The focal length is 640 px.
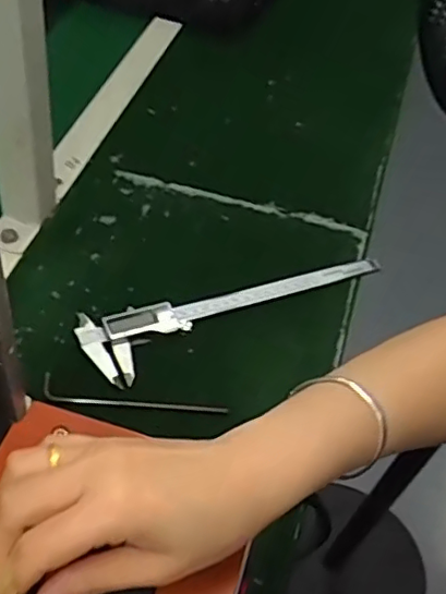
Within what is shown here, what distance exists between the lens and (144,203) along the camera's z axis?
66.7 cm

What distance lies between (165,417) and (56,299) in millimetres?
154

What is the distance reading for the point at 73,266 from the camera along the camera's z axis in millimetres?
586

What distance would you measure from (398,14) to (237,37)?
47.3 cm

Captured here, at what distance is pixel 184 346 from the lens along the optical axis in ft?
1.765

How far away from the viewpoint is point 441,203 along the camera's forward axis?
726 mm

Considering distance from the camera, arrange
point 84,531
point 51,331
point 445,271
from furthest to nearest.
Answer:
point 445,271 > point 51,331 > point 84,531

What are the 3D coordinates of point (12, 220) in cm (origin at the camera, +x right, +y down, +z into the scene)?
(-20.1, -7.0, 60.5)

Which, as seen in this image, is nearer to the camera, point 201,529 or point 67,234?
point 201,529

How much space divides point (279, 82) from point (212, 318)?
41.9 cm

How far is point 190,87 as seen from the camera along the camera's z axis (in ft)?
2.666

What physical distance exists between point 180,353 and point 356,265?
0.667ft

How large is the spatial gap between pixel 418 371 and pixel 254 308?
247mm

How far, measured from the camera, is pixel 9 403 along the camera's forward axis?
0.326m

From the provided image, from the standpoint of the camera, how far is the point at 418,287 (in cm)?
81.7

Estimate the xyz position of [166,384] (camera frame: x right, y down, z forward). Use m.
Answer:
(-0.046, 0.071, 0.503)

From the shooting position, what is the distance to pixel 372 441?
32.1 cm

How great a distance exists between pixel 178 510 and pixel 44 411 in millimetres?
123

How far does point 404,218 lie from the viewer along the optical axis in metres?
0.750

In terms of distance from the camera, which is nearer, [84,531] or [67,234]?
[84,531]

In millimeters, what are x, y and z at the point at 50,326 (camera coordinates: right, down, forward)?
(-148, 26, 535)

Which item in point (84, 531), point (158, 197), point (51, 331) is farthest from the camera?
point (158, 197)

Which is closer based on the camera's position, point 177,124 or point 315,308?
point 315,308
